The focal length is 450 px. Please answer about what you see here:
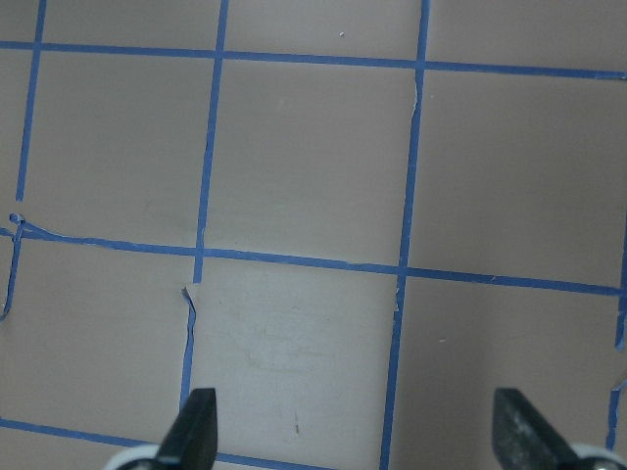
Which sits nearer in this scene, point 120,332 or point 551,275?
point 551,275

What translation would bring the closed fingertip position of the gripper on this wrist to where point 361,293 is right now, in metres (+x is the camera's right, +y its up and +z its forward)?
(0.038, -0.010, 0.365)

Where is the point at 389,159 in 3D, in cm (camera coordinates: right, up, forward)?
(8.3, 8.7, 52.7)

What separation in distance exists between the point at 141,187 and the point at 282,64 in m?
0.228

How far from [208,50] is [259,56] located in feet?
0.210

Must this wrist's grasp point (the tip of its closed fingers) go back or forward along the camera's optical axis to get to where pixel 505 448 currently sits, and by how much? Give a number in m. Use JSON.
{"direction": "back", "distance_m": 0.024}

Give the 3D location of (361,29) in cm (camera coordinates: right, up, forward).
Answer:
(5.2, 24.1, 53.4)

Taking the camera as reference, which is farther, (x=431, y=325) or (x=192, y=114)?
(x=192, y=114)

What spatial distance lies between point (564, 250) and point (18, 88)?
693mm

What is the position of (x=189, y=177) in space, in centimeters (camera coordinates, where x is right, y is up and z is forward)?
(-15.6, 6.9, 55.0)

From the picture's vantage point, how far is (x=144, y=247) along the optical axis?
0.553m

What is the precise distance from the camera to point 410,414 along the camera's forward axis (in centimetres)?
51.7

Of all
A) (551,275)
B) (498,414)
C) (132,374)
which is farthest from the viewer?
(132,374)

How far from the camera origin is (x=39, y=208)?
56.8 cm

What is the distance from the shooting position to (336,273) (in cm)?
52.9

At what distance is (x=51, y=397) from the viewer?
55.9 centimetres

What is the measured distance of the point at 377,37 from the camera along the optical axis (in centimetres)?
53.2

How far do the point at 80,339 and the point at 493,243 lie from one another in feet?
1.663

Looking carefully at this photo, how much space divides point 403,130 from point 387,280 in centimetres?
17.5

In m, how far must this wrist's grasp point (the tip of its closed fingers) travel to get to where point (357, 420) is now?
0.396

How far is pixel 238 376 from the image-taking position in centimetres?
53.7

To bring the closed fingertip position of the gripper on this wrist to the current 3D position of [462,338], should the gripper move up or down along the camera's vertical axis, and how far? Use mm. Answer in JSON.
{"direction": "down", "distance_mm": 60}

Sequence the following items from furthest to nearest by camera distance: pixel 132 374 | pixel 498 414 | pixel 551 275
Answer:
pixel 132 374 → pixel 551 275 → pixel 498 414

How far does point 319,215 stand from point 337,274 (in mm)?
72

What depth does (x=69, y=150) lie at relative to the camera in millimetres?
566

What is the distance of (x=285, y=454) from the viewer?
529 millimetres
